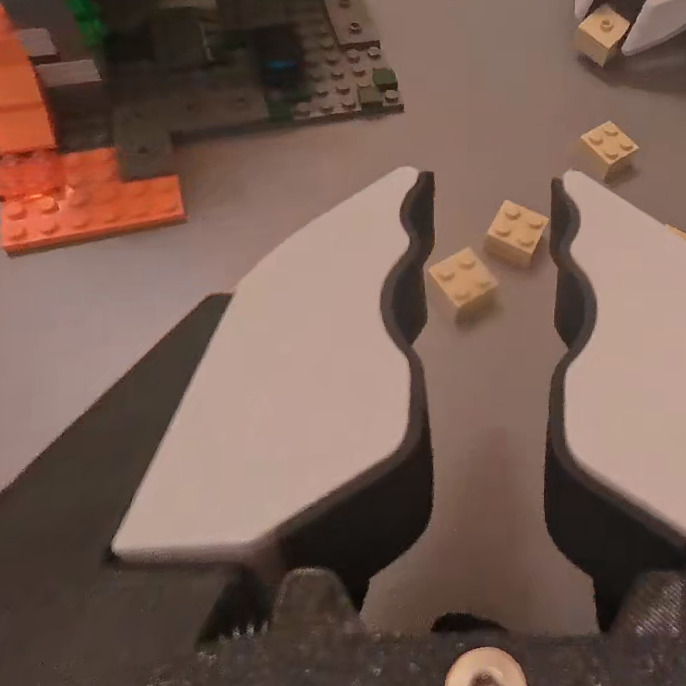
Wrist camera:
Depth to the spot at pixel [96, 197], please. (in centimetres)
22.5 cm.
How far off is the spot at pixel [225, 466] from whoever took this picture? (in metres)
Close to 0.077 m.
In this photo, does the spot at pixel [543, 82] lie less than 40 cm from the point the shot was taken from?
Yep
